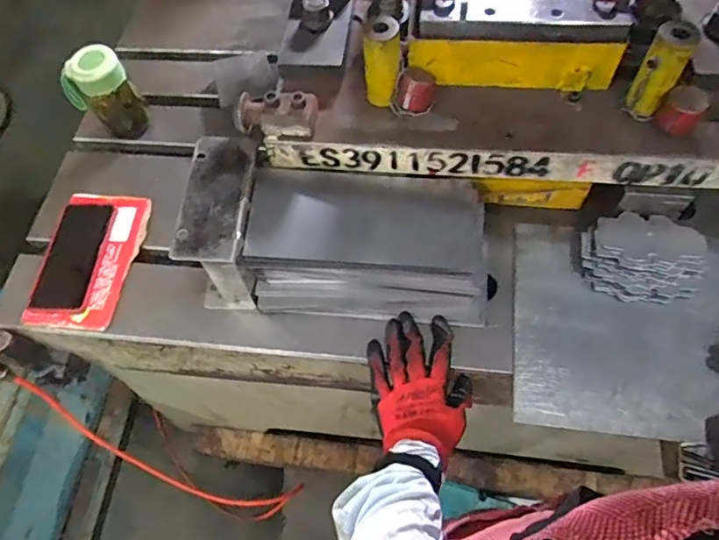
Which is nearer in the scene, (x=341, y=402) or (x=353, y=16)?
(x=353, y=16)

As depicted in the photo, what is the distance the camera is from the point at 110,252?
0.734 metres

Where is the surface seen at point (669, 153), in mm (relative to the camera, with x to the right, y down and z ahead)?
(347, -130, 604)

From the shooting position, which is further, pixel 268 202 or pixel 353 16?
pixel 353 16

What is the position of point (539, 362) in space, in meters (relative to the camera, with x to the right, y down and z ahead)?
(0.210, 0.108, 0.627)

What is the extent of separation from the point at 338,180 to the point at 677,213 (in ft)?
1.397

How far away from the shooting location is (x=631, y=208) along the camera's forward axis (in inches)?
25.72

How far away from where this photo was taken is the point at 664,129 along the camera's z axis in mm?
605

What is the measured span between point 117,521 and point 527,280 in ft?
4.566

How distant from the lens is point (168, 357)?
2.388ft

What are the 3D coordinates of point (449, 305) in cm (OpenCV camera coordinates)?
(10.7, 4.2, 64.5)

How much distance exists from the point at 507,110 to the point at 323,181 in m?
0.233

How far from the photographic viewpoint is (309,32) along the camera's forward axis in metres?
0.698

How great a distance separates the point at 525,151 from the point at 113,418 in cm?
138.8

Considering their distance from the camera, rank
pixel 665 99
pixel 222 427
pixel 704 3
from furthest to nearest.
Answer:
pixel 222 427
pixel 704 3
pixel 665 99

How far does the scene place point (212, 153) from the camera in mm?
632

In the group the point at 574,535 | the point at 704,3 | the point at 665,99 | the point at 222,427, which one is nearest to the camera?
the point at 574,535

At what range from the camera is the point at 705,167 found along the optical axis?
1.973ft

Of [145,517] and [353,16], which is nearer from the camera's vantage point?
[353,16]

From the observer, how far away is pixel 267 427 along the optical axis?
51.47 inches

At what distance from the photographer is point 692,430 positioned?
58.2cm

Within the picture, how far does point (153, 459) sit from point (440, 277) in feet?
4.365

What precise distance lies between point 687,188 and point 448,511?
0.844 meters
